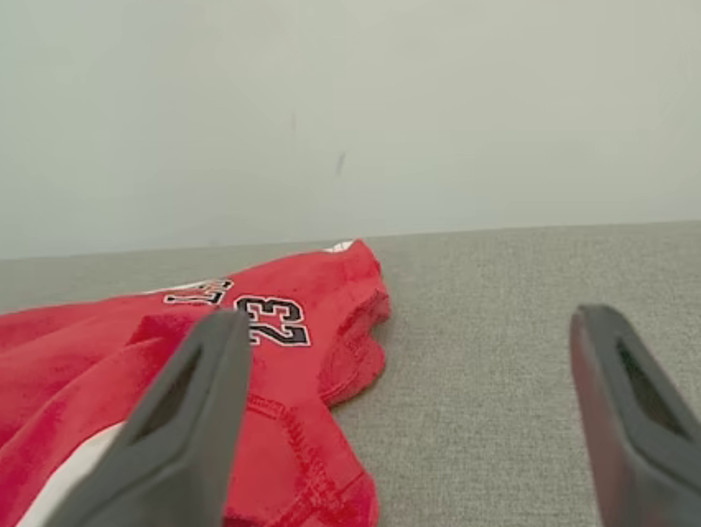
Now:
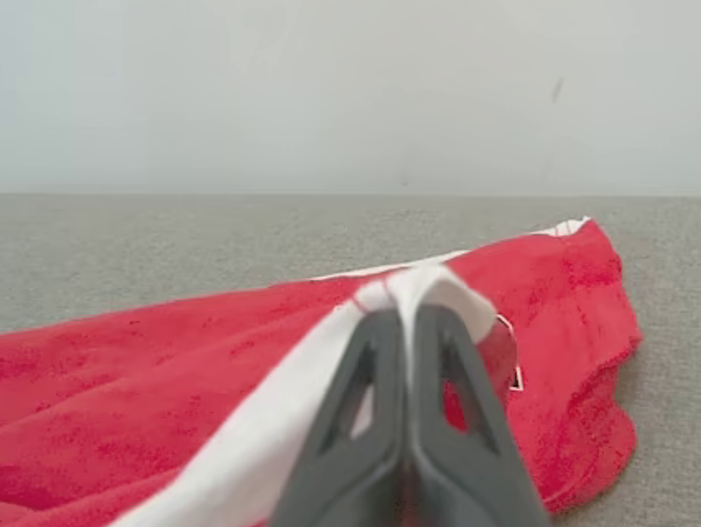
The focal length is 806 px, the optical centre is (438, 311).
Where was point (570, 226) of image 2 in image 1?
[343, 245]
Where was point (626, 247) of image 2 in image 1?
[384, 258]
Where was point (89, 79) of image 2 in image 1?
out of view
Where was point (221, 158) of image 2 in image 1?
[45, 233]
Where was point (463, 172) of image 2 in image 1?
[267, 233]
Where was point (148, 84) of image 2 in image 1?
out of view
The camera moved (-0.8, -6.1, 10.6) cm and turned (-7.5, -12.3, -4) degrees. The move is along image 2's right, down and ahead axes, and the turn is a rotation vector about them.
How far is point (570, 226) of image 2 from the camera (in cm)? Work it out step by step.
Match in image 1: (343, 245)
Lens distortion: small
Without the rotation = (343, 245) rotated by (7.5, 12.3, 4) degrees = (525, 136)
Shift in y = 136 − 226 = -90 px
Pixels from centre = 136 − 311 = -175 px
Depth = (focal length × move down − pixels from centre × move ahead) ÷ shift = (806 × (-6.1) − (-175) × 10.6) ÷ (-90) = (-4916.6 − (-1855)) ÷ (-90) = -3061.6 ÷ (-90) = 34.0 cm
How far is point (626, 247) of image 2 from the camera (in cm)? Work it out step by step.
Match in image 1: (384, 258)
Lens distortion: small
Without the rotation = (384, 258) rotated by (7.5, 12.3, 4) degrees = (566, 152)
Shift in y = 152 − 247 = -95 px
Pixels from centre = 152 − 311 = -159 px
Depth = (focal length × move down − pixels from centre × move ahead) ÷ shift = (806 × (-6.1) − (-159) × 10.6) ÷ (-95) = (-4916.6 − (-1685.4)) ÷ (-95) = -3231.2 ÷ (-95) = 34.0 cm
